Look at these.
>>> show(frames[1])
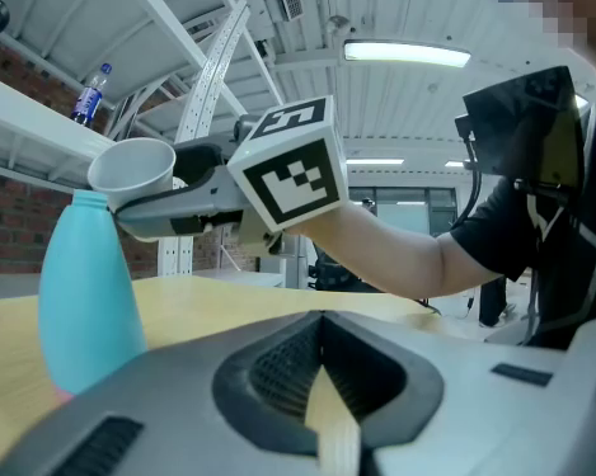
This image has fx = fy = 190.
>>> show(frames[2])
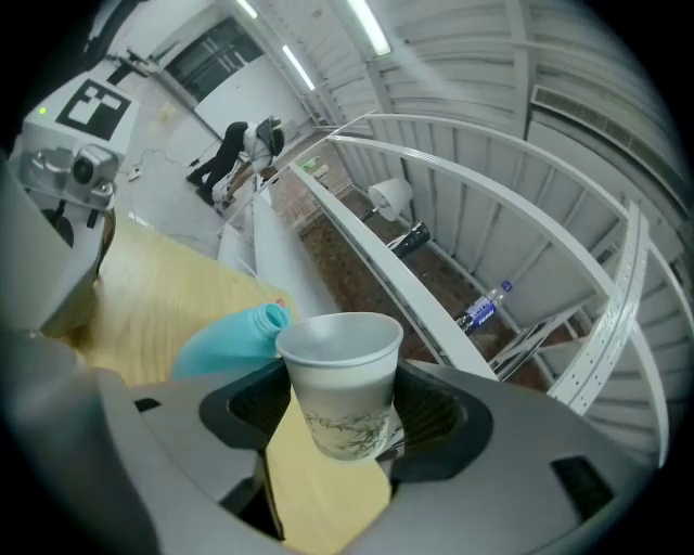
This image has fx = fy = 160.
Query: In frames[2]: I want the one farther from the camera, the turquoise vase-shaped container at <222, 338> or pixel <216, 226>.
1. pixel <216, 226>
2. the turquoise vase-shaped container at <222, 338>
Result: 1.
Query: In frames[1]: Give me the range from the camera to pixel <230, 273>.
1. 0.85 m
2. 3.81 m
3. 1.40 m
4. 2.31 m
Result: 3.
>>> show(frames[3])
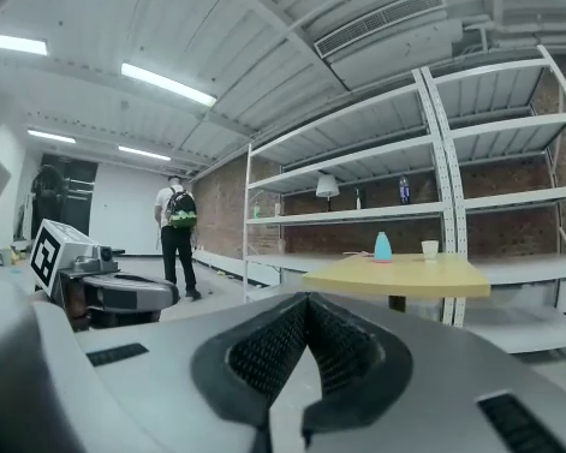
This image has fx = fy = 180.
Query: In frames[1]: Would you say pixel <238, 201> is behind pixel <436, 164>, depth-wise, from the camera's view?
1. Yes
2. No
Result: 2.
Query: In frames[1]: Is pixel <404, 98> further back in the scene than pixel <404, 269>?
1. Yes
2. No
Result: 1.
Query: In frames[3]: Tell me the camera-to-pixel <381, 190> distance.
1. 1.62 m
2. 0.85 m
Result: 1.
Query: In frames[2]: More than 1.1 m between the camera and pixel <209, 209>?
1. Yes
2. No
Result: 1.
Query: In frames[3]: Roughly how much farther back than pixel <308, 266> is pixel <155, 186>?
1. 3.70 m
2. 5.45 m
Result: 1.
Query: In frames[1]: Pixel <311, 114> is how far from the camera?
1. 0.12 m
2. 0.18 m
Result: 1.
